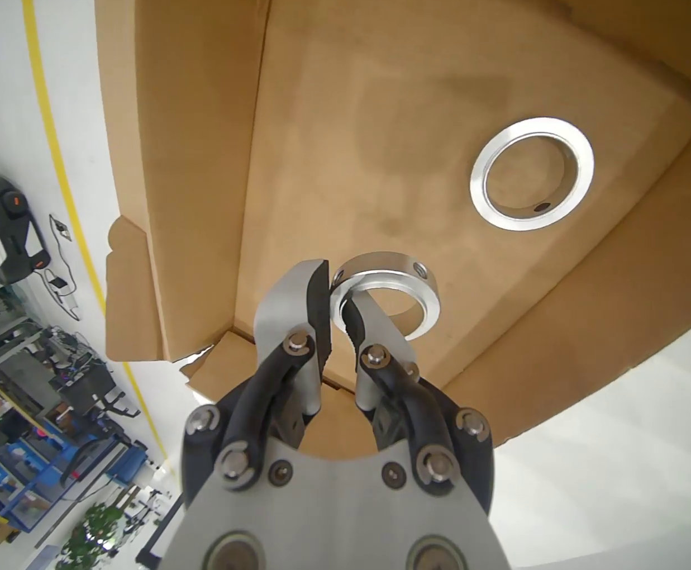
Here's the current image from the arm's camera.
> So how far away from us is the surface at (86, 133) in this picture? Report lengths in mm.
Maybe 1073 millimeters.
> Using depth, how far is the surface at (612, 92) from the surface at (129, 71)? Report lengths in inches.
approx 7.9 inches
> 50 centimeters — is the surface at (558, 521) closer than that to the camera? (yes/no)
Yes.
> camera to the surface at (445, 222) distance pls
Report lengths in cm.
That's 15.2 centimeters.
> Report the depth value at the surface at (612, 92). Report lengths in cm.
The camera is 10.0 centimeters from the surface at (612, 92).
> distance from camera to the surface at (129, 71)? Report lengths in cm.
Looks like 10.4 centimeters.
